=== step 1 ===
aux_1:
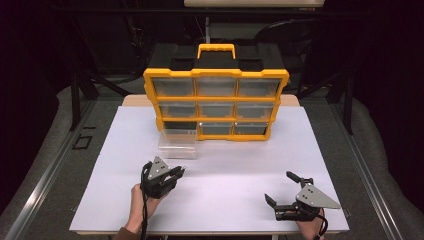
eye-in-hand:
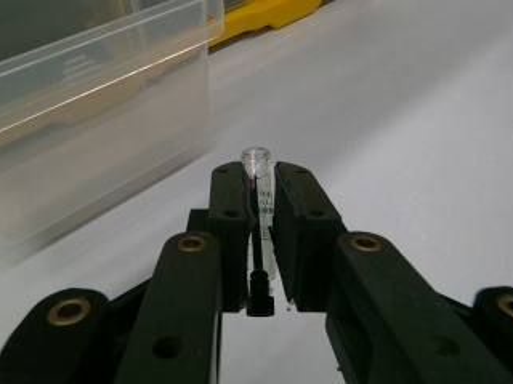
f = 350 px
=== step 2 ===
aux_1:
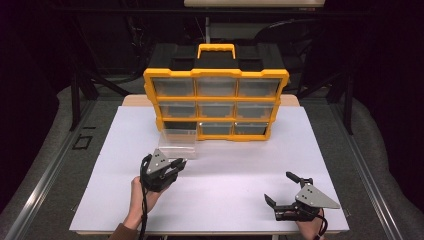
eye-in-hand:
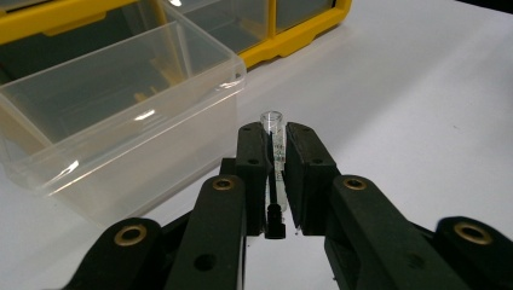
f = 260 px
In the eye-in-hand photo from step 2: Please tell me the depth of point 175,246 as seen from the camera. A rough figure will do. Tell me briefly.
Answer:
The depth is 7 cm.
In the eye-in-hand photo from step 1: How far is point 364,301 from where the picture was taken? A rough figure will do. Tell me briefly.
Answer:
I'd say 6 cm.
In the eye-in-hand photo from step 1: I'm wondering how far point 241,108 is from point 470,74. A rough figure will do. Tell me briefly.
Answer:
Straight line: 18 cm.
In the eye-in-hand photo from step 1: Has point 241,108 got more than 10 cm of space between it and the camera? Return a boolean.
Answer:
true
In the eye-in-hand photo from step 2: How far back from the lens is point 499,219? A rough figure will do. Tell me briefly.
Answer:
I'd say 19 cm.
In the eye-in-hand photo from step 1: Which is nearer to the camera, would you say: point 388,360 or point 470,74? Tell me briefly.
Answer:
Point 388,360 sits closer.
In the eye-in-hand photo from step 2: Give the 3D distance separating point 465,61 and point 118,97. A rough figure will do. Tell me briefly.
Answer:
Close to 38 cm.
